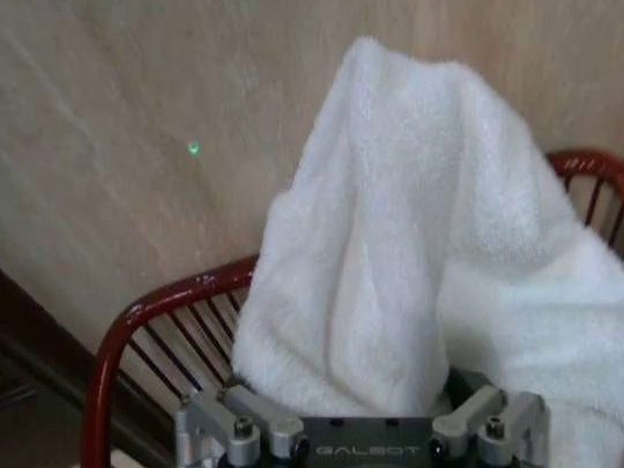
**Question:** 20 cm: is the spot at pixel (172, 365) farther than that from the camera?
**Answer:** yes

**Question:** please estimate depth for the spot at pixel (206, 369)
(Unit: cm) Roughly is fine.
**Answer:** 36 cm

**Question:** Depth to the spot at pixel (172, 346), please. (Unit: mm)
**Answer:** 343 mm

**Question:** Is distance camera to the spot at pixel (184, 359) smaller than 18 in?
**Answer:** yes

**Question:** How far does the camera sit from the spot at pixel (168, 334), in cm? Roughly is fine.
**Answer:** 33 cm

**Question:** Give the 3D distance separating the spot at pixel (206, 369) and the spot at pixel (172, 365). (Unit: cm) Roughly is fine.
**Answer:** 3 cm

